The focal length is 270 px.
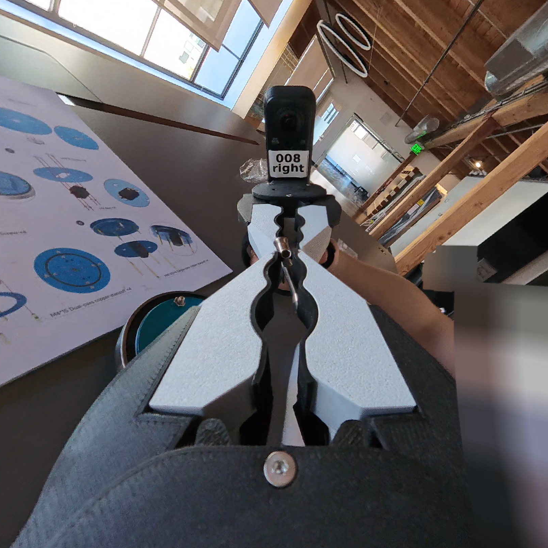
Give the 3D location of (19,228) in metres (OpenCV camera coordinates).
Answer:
(-0.159, -0.028, 0.182)

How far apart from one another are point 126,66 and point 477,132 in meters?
4.880

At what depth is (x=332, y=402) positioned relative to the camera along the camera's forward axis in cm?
6.6

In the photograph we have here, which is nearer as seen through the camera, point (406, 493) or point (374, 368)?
point (406, 493)

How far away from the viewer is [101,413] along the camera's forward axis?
6.5cm

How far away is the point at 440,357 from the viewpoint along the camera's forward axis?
0.403m

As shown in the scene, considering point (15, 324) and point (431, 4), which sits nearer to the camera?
point (15, 324)

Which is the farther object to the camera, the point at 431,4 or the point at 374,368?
the point at 431,4

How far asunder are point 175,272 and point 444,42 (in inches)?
214.05

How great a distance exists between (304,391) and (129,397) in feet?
0.143

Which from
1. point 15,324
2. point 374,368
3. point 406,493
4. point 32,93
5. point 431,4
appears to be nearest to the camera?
point 406,493

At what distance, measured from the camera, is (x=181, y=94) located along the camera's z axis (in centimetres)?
68.2

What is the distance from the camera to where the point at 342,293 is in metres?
0.100

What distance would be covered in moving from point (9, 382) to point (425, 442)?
0.166 m

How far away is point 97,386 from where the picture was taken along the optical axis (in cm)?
14.6

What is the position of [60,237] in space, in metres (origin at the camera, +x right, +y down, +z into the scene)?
(-0.144, -0.024, 0.196)

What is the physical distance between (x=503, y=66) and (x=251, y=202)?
3.677 m

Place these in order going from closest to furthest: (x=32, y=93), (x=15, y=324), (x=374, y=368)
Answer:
(x=374, y=368), (x=15, y=324), (x=32, y=93)

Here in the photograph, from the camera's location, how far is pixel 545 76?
109.35 inches

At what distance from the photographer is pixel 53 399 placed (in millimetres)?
132

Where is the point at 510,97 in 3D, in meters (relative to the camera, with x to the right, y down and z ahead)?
(3.112, -2.302, 3.452)

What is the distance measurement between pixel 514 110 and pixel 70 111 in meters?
4.673

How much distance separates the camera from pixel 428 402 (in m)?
0.062
